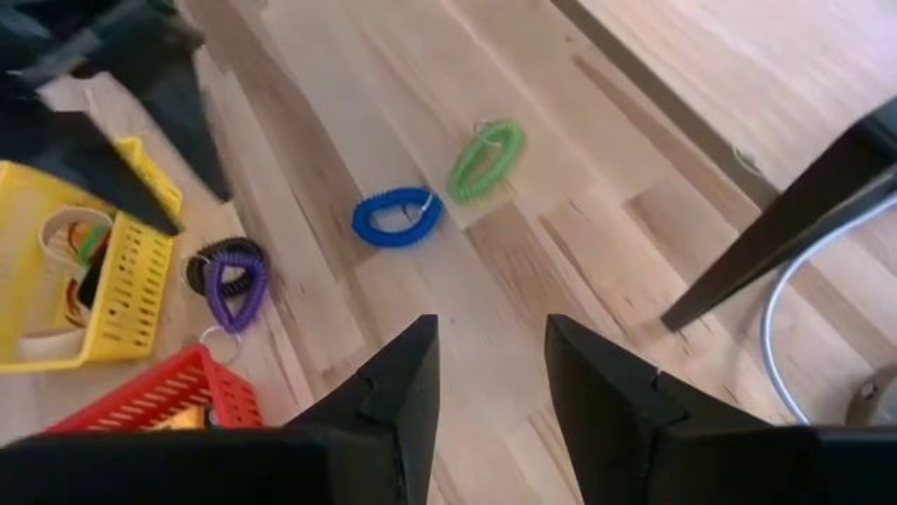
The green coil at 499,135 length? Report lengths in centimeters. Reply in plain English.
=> The longest visible dimension of the green coil at 499,135 is 7cm.
